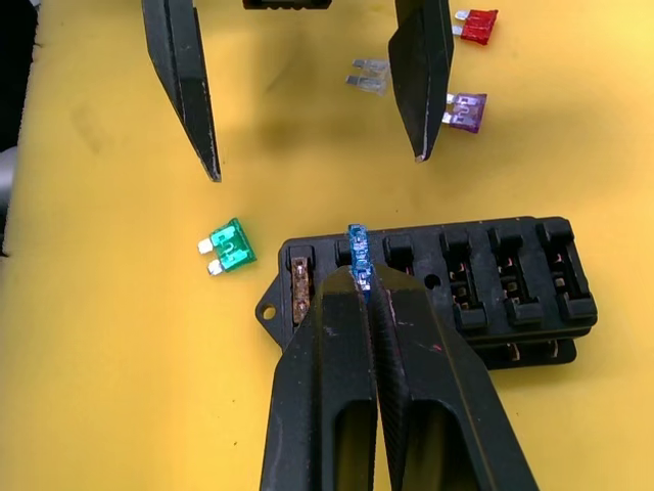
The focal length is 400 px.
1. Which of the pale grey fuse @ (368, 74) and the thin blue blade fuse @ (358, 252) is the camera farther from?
Probably the pale grey fuse.
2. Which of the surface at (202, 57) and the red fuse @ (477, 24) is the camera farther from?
Probably the red fuse @ (477, 24).
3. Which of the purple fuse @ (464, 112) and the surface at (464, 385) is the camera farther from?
Probably the purple fuse @ (464, 112).
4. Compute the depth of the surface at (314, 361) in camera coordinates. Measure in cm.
Roughly 6.7 centimeters.
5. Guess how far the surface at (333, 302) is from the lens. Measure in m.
That's 0.076 meters.
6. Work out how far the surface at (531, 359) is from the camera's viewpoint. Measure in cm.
About 12.5 centimeters from the camera.
